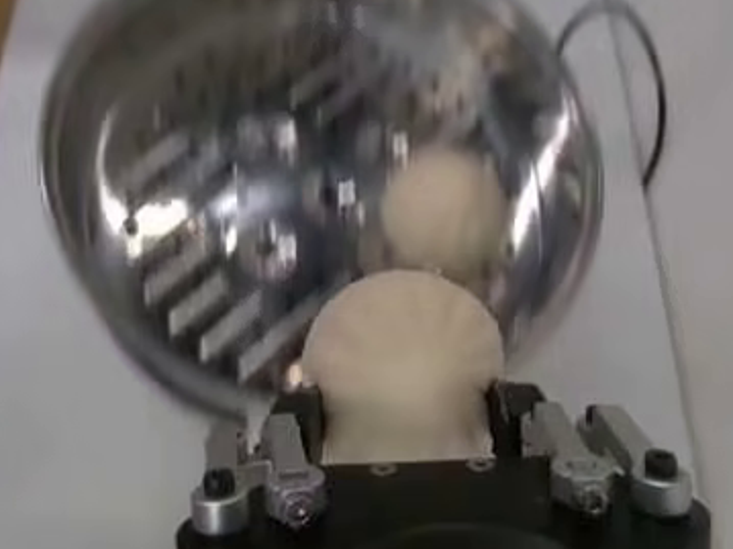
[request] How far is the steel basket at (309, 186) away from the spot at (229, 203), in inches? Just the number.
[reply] 2.0
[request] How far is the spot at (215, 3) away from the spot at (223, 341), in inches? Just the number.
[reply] 8.4
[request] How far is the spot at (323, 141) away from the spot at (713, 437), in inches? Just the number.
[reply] 16.3
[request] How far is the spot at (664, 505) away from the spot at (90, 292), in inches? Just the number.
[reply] 10.6
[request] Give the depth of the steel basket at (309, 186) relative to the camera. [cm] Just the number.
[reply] 42.5
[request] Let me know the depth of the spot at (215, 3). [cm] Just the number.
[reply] 42.0
